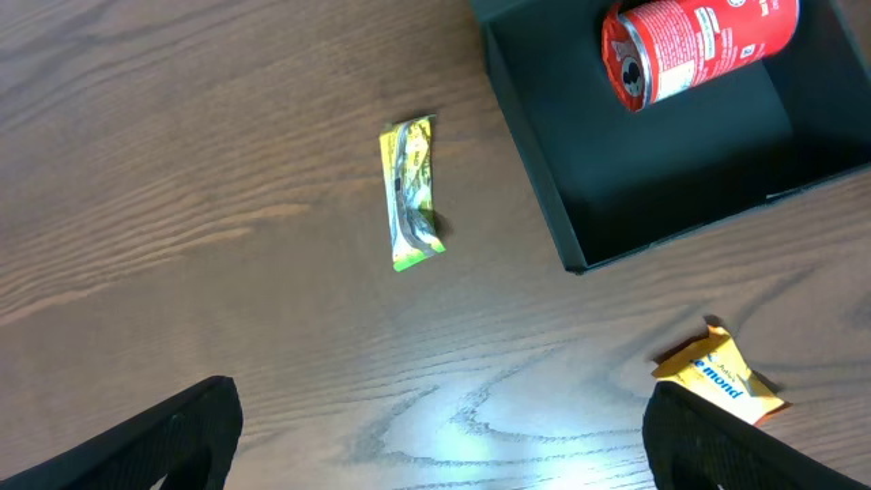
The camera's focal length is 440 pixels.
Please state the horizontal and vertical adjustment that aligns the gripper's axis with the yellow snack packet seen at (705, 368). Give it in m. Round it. Right by 0.19 metres / down by 0.14 metres
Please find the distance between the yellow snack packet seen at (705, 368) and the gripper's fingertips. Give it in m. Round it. 0.30 metres
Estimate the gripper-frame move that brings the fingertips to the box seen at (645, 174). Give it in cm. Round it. Right by 16 centimetres / down by 3 centimetres / forward by 27 centimetres
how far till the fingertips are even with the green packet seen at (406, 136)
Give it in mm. 281 millimetres
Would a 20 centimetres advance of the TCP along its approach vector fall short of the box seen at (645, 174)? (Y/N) Y
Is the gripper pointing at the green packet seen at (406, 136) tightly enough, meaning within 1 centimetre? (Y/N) N
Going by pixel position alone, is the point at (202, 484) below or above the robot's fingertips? Below
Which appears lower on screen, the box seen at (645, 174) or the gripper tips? The gripper tips
